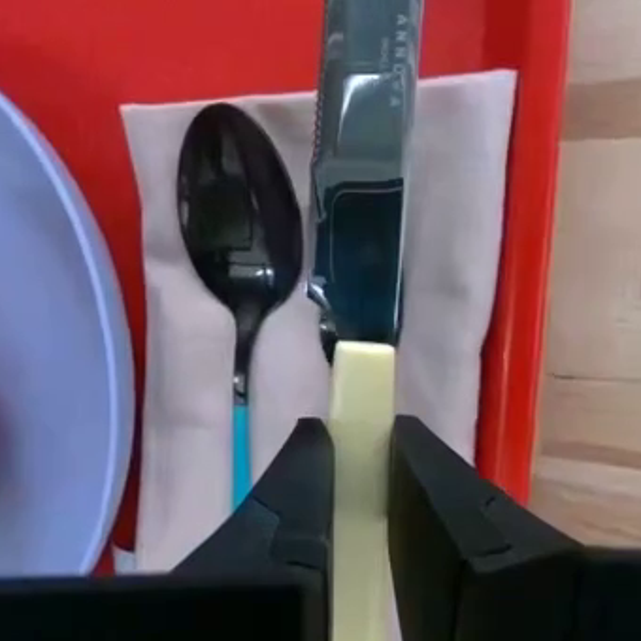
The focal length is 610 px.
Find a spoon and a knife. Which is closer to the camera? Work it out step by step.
Spoon: pixel (238, 206), depth ~ 18.1 cm
Knife: pixel (385, 93), depth ~ 10.5 cm
Depths: 10.5 < 18.1
Closer to the camera: knife
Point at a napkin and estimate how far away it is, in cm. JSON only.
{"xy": [464, 102], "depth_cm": 15.4}
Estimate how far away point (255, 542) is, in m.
0.062
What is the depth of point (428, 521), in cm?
6.9
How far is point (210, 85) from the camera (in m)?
0.210
